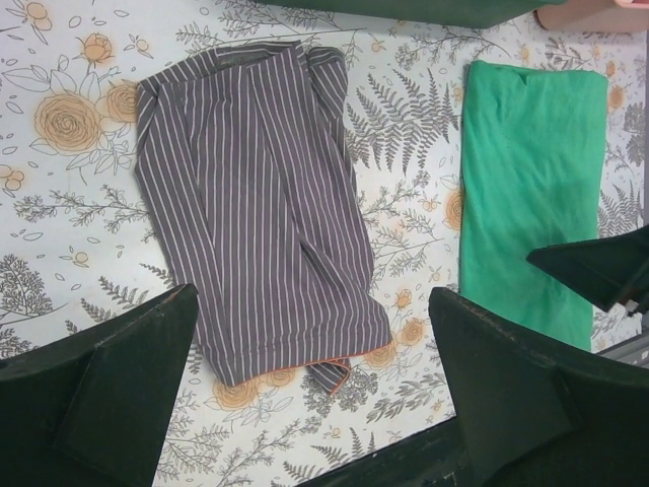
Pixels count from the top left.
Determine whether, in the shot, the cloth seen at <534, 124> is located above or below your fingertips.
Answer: Above.
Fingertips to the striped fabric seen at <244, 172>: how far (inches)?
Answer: 7.4 in.
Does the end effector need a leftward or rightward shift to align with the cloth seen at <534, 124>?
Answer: Right.
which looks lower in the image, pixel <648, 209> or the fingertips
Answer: The fingertips.
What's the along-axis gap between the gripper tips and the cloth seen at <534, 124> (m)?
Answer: 0.310 m.
